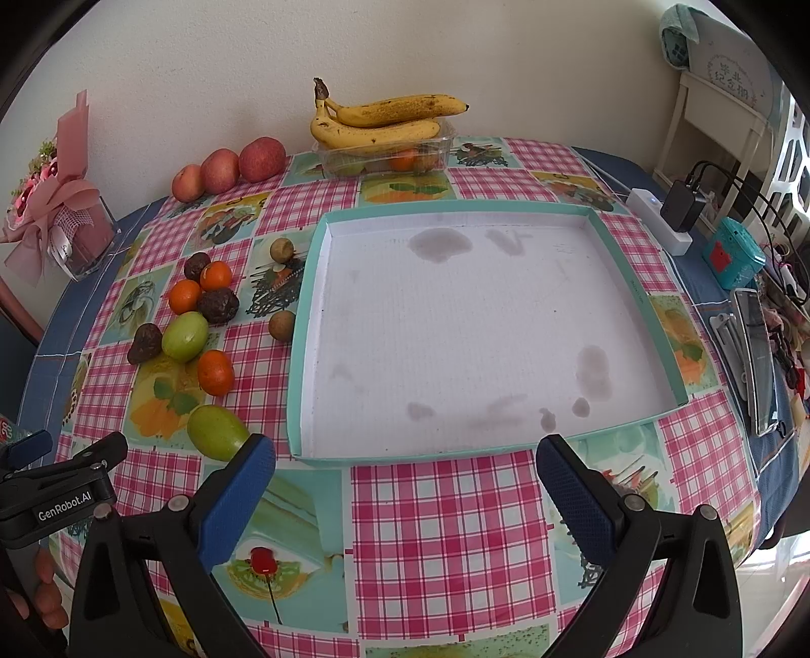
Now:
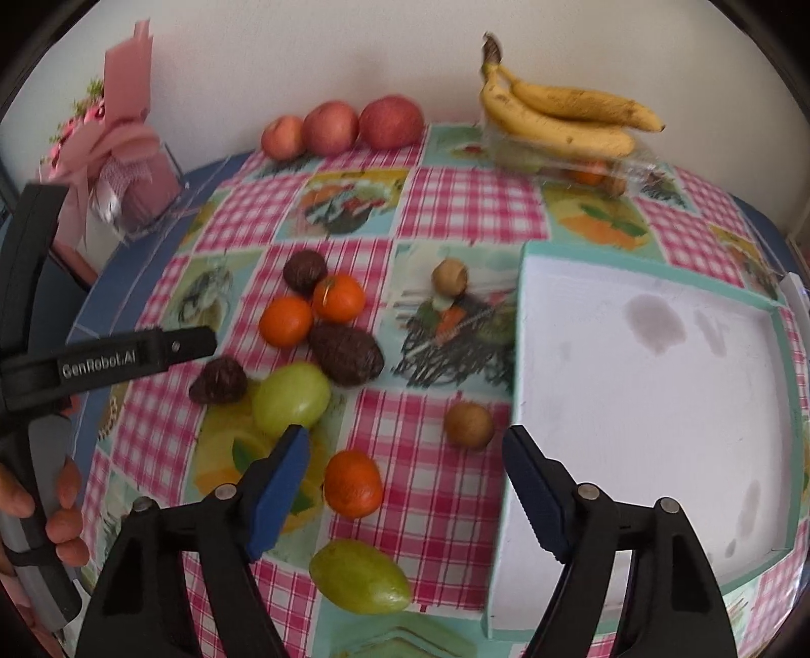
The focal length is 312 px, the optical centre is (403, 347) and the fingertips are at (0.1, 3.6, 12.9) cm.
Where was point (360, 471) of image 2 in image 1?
[215, 356]
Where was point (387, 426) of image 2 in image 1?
[241, 343]
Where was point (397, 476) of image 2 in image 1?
[247, 370]
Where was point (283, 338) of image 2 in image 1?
[182, 304]
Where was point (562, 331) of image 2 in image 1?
[353, 264]
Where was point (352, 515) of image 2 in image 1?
[213, 388]
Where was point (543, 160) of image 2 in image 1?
[359, 161]
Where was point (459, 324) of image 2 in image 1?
[287, 277]
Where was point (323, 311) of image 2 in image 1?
[204, 284]
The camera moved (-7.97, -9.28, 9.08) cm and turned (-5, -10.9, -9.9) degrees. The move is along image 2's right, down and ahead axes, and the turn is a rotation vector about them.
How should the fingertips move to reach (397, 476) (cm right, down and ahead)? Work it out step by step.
In image 1: (247, 370)
Lens distortion: small
Without the rotation = (247, 370) rotated by (5, 10.9, 9.9) degrees = (316, 322)
Shift in y = 322 - 476 = -154 px
Pixels from centre = 322 - 347 = -25 px
Depth = (focal length * move down - pixels from centre * move ahead) / shift = (312 * (-9.28) - (-25) * 9.08) / (-154) = (-2895.36 - (-227)) / (-154) = -2668.36 / (-154) = 17.3 cm
Right of the camera ~ -0.4 cm
Down from the camera ~ 7.6 cm
From the fingertips = (right, down, depth) - fingertips = (-0.4, 7.6, 17.3) - (0.1, 3.6, 12.9) = (-0.5, 4.0, 4.4) cm
Between the fingers? no
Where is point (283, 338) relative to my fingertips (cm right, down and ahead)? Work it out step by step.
In image 1: (182, 304)
Lens distortion: too large to triangulate
Depth ~ 18.7 cm
Right of the camera ~ -7.6 cm
Down from the camera ~ -0.6 cm
From the fingertips = (right, down, depth) - fingertips = (-7.6, -0.6, 18.7) - (0.1, 3.6, 12.9) = (-7.7, -4.2, 5.8) cm
Between the fingers? no
